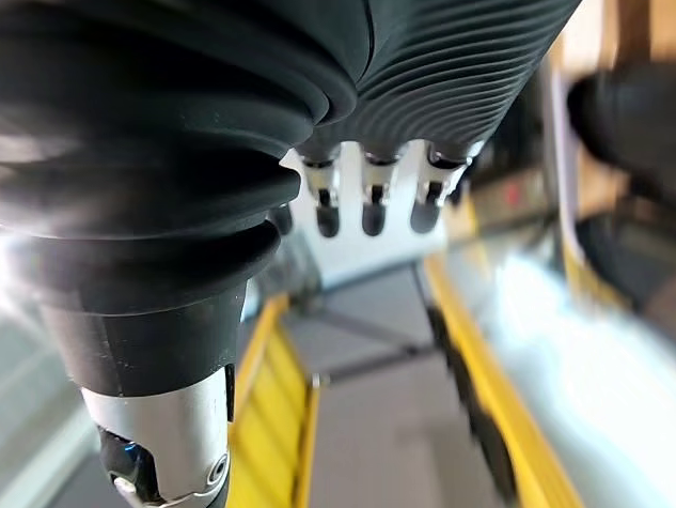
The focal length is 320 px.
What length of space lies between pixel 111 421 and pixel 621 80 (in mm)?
486

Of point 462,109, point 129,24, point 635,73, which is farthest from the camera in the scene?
point 635,73

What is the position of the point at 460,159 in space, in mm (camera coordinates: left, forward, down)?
(-47, 128, -36)

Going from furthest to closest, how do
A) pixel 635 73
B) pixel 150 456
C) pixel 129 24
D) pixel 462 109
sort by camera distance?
pixel 635 73
pixel 462 109
pixel 150 456
pixel 129 24

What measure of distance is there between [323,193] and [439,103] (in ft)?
0.27

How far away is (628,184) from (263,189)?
0.47 metres

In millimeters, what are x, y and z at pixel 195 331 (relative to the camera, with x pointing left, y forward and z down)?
(27, 60, 15)

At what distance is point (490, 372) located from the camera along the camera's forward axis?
67.1 centimetres

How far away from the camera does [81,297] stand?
0.162ft

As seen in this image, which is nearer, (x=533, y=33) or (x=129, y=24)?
(x=129, y=24)

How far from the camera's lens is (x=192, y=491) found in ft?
0.23

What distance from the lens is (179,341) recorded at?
0.193 ft

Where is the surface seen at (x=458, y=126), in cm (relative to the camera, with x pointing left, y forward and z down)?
(-3.7, 10.1, -3.8)

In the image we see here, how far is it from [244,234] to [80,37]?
0.04m

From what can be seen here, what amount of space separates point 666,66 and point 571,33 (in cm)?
15.0

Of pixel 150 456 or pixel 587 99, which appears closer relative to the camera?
pixel 150 456

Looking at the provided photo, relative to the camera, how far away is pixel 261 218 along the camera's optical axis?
0.228ft

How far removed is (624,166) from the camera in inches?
14.71

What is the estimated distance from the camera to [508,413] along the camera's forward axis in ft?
1.94

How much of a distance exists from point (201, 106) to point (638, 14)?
454mm

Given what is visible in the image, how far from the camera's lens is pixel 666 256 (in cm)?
32.7

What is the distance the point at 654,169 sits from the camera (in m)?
0.33
